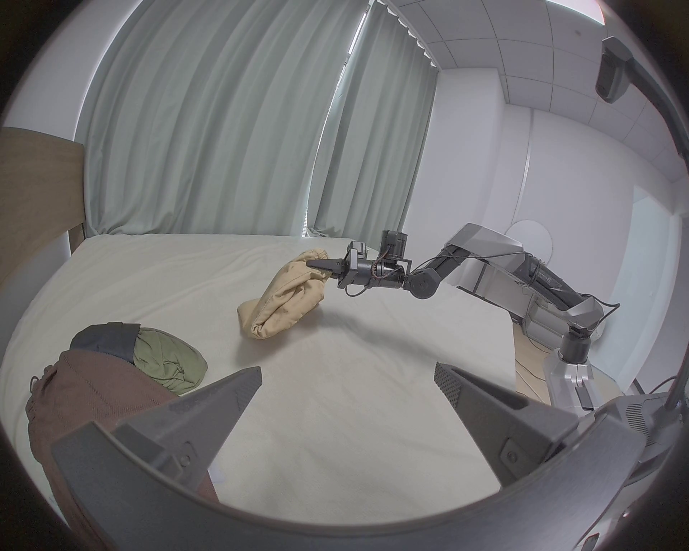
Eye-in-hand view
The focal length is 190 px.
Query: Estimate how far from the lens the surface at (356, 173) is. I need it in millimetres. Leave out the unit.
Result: 1487
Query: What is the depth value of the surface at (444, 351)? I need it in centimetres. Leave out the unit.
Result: 46.4
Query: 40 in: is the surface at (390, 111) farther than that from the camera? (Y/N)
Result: Y
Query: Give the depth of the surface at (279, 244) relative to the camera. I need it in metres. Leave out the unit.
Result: 1.062
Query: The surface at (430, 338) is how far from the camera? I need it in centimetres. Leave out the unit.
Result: 50.7
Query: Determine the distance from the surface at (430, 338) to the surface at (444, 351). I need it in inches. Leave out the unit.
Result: 2.3
